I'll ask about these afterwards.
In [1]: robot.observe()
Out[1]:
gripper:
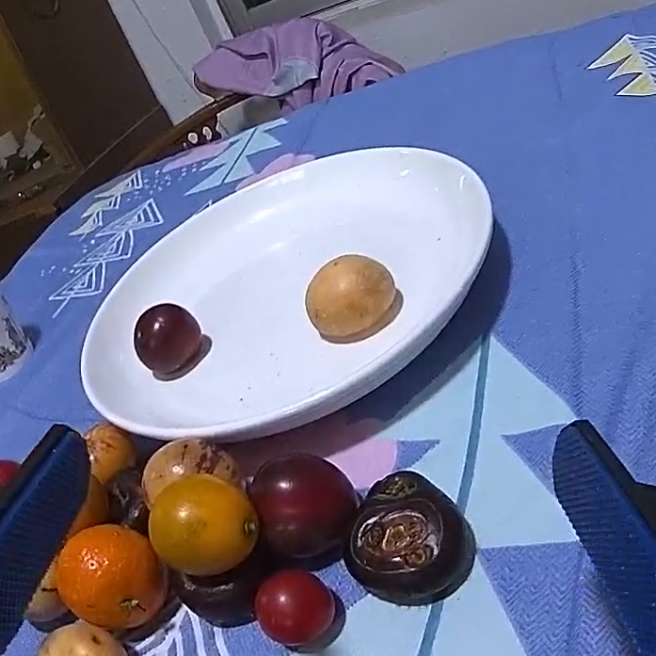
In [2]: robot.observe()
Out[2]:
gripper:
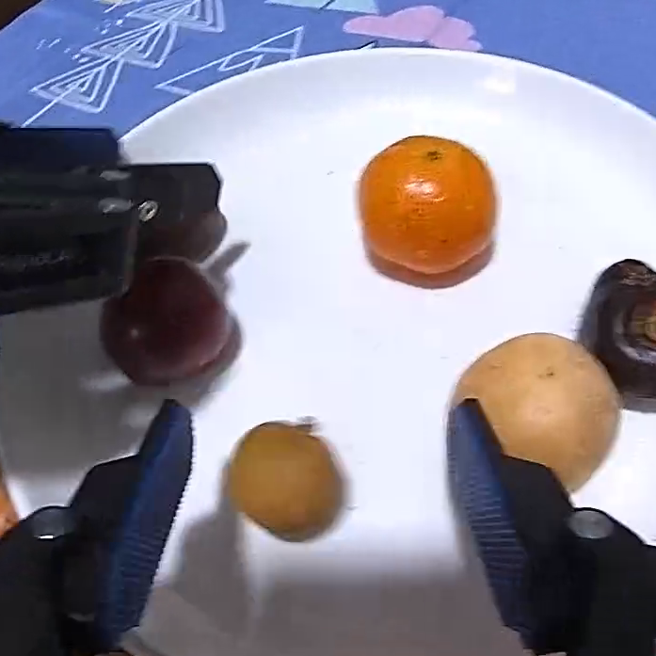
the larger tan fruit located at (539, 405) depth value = 5.0 in
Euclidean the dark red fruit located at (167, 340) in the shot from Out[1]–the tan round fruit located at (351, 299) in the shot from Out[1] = 4.3 in
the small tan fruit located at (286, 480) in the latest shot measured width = 1.2 in
